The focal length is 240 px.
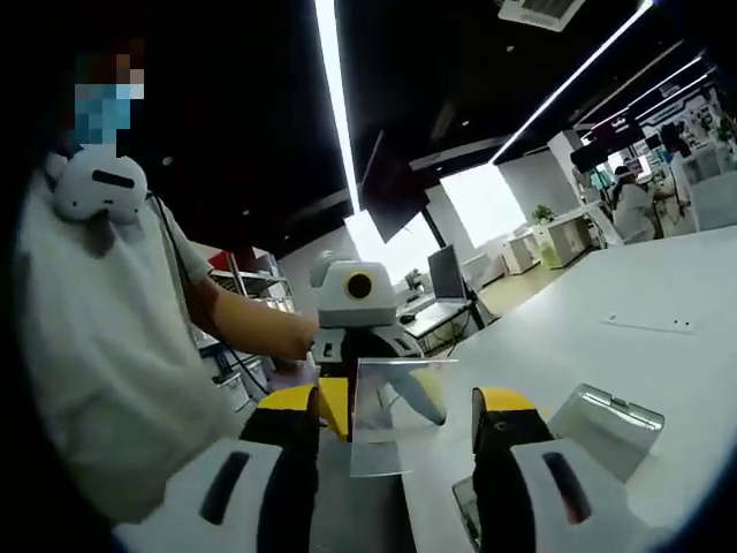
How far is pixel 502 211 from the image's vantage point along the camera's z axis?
4.543 metres

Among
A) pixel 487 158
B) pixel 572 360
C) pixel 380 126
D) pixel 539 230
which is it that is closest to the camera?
pixel 572 360

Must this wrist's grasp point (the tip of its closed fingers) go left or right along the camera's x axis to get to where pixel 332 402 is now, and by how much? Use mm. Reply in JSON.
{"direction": "left", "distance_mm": 44}

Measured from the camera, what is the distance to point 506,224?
178.11 inches

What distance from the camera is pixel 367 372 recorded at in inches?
4.07

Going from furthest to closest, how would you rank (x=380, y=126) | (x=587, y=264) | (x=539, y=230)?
(x=539, y=230) → (x=380, y=126) → (x=587, y=264)

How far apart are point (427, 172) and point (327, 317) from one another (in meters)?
4.871

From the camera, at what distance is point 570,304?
63.3 centimetres

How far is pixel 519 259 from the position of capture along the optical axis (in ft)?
13.601

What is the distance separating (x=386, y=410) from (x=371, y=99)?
291.9 centimetres

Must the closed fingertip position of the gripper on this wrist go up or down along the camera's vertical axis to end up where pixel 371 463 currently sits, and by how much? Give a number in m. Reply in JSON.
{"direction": "down", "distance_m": 0.054}

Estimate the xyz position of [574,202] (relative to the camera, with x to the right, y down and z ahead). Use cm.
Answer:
(436.9, -186.1, 425.7)

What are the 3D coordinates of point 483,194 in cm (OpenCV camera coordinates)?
(198.2, -182.3, 458.4)

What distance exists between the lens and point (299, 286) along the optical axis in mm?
4466

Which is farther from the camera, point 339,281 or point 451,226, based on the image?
point 451,226

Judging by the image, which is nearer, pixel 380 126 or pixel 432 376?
pixel 432 376

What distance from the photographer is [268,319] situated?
321 millimetres

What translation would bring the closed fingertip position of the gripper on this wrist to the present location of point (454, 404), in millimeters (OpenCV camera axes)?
(144, 235, 376)

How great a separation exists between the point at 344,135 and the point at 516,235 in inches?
153.34

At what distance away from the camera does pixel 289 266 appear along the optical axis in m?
4.511

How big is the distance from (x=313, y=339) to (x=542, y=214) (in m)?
4.401

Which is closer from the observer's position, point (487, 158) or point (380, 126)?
point (380, 126)

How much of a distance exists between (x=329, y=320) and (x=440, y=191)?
4.973 metres

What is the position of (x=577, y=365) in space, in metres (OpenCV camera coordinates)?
(0.392, 0.175, 0.368)

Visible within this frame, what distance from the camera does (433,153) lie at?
3765 millimetres

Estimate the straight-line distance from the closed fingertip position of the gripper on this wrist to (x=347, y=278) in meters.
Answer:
0.119

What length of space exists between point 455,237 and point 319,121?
3.340 meters
